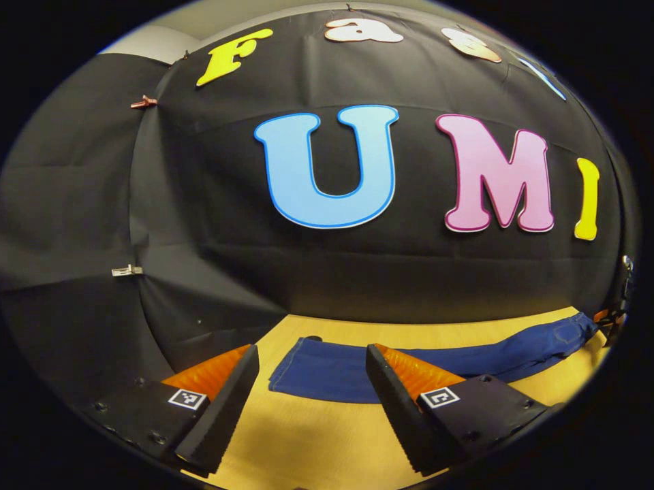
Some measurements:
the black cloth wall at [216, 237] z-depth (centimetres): 57.8
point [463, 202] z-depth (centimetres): 39.1
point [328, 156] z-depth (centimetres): 43.8
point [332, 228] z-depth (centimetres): 48.4
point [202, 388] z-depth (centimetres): 7.5
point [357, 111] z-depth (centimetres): 39.7
